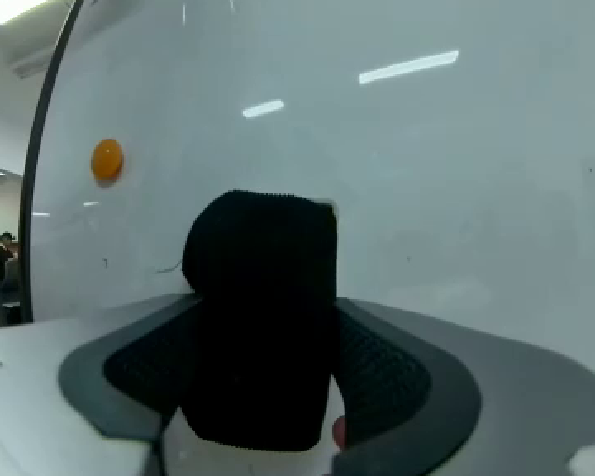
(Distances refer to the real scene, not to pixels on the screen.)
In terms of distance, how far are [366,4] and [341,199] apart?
0.459 ft

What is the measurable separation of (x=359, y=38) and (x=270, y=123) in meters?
0.082

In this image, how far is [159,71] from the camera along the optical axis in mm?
139

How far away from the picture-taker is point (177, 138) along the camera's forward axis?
0.138m

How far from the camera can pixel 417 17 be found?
0.120 m

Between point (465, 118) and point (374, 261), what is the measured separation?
0.318 feet

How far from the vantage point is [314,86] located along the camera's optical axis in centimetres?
12.9

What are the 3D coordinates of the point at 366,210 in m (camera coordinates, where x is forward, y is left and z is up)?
(0.128, -0.035, 0.013)

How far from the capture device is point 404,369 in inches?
2.45

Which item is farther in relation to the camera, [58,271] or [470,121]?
[58,271]

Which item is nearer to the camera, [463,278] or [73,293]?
[463,278]

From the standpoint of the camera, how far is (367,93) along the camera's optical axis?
12.6 cm

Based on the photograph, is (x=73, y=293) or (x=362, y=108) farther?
(x=73, y=293)

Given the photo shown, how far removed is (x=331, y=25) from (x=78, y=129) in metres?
0.220

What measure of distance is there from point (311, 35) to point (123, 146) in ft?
0.506

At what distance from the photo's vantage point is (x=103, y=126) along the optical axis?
0.145m

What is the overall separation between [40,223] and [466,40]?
1.192 ft

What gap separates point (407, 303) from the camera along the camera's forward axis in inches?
5.00

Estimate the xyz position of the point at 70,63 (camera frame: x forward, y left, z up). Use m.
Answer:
(0.152, 0.236, 0.169)

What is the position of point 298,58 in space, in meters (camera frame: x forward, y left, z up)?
(0.129, -0.003, 0.110)

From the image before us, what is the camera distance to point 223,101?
0.134 metres
